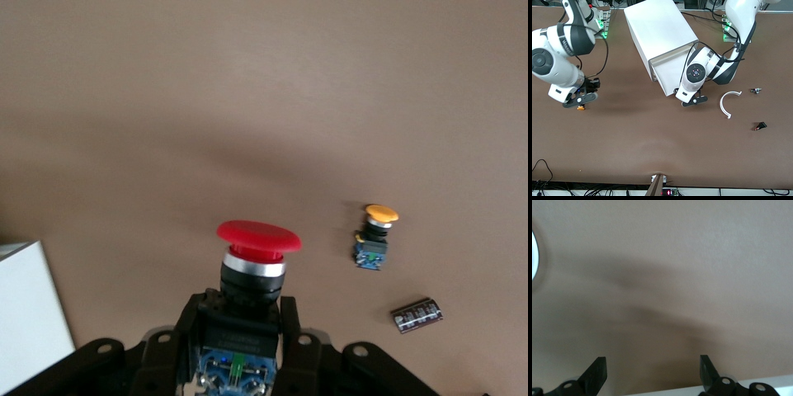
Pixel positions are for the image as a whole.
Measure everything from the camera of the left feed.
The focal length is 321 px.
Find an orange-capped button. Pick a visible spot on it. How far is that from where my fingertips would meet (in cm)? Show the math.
Where the fingertips would meet: at (245, 315), depth: about 16.4 cm
Orange-capped button: at (374, 239), depth: about 40.8 cm
Ahead = object depth - fingertip depth = 40.8 - 16.4 = 24.4 cm
Right of the fingertips: about 15.0 cm
Down from the fingertips: about -0.8 cm
Total distance = sqrt(ahead^2 + right^2 + down^2) = sqrt(24.4^2 + 15.0^2 + (-0.8)^2) = 28.7 cm
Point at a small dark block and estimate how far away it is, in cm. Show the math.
Pixel: (416, 316)
Opposite edges: (395, 323), (438, 306)
Size in pixels = sqrt((438 - 395)^2 + (323 - 306)^2) = 46 px
Physical size: about 6.3 cm
Depth = focal length * physical size / size in pixels = 321 * 6.3 / 46 = 44.0 cm
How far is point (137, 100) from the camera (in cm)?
38.9
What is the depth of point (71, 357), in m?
0.104
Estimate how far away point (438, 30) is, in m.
0.362
